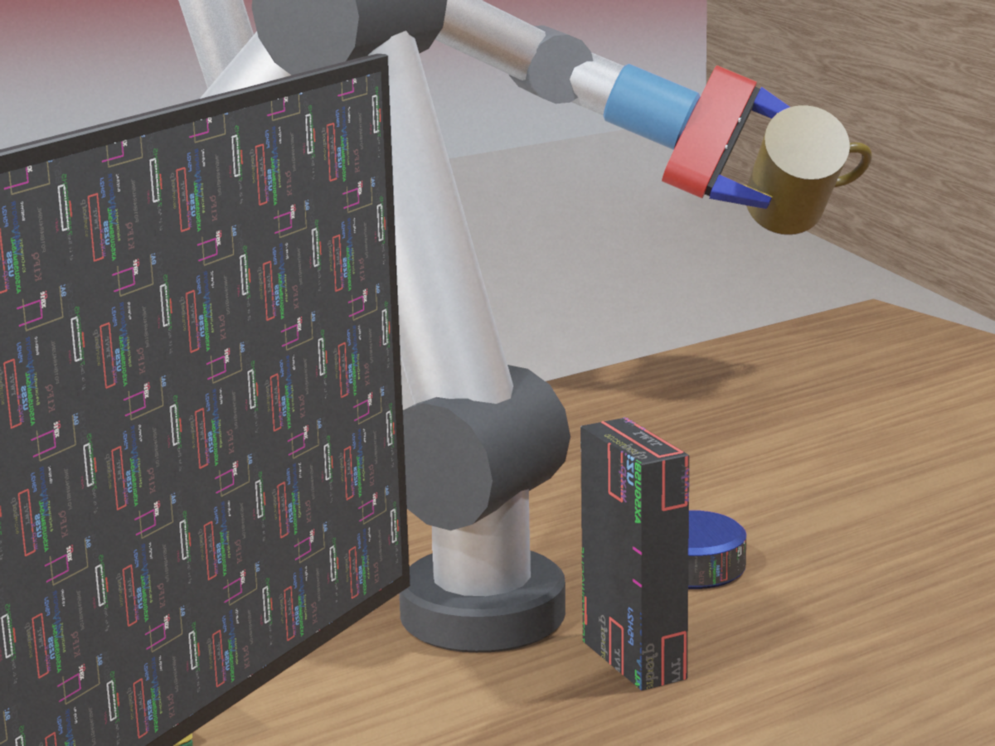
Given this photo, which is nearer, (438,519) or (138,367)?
(138,367)

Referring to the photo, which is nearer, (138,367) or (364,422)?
(138,367)

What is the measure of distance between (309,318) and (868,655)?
0.53 meters

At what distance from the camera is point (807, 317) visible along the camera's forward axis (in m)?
2.16

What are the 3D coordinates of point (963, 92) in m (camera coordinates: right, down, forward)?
(1.204, -0.726, 4.900)

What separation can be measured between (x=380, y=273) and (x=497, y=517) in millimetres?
312

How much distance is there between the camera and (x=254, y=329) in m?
1.02

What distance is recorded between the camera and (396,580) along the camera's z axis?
3.887 feet

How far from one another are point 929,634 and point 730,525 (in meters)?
0.19

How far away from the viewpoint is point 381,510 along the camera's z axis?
115.6 centimetres

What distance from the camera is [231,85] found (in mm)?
1367

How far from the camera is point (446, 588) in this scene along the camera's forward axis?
1.40 metres

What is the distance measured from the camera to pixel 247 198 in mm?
1000

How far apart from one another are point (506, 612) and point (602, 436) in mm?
155

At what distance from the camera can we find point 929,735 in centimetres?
125.2

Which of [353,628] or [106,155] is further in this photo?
[353,628]

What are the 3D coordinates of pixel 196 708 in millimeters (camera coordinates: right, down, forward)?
(-163, 182, 1026)

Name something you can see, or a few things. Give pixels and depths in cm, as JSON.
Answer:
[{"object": "box", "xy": [635, 551], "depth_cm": 129.4}]
